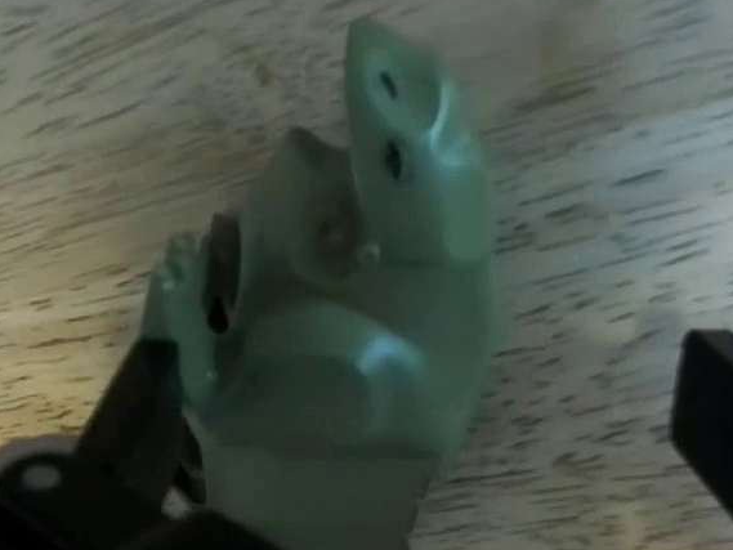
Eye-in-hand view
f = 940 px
| camera depth of the green toy at column 340, row 358 | 15.3 cm. |
| the point at column 544, row 326 z distance from camera | 18.9 cm. |
| sensor-to-point at column 450, row 65 distance | 17.4 cm. |
| the point at column 211, row 19 depth (from camera) | 17.7 cm. |
| nearest pick (the point at column 437, row 124, the point at column 518, row 214) | The point at column 437, row 124. |
